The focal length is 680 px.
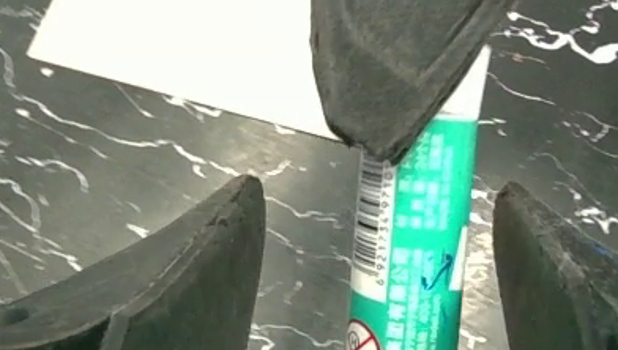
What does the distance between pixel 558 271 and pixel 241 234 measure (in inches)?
2.37

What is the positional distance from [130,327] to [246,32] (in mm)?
361

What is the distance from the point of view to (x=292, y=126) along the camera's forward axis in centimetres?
40.7

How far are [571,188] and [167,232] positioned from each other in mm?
355

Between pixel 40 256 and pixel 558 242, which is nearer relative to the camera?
pixel 558 242

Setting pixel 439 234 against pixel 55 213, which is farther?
pixel 55 213

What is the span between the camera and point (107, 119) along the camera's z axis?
397mm

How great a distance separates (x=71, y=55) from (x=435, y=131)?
13.56 inches

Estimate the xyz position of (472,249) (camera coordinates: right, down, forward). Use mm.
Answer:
(96, 44, 398)

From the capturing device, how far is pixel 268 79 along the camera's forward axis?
414mm

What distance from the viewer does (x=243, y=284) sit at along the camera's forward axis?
0.132 meters

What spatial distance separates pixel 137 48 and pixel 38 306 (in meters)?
0.345

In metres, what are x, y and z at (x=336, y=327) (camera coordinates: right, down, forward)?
(0.016, 0.081, 0.378)

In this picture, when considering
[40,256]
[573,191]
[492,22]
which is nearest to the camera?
[492,22]

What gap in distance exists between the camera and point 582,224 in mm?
410

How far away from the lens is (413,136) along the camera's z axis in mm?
103

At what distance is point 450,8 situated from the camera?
3.90 inches

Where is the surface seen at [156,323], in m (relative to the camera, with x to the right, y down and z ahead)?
(-0.018, 0.017, 0.085)

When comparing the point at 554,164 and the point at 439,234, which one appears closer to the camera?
the point at 439,234

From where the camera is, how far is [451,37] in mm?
99

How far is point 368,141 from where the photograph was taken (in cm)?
10.2

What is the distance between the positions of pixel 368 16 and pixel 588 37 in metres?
0.403

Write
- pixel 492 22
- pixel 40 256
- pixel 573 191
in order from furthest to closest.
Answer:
1. pixel 573 191
2. pixel 40 256
3. pixel 492 22
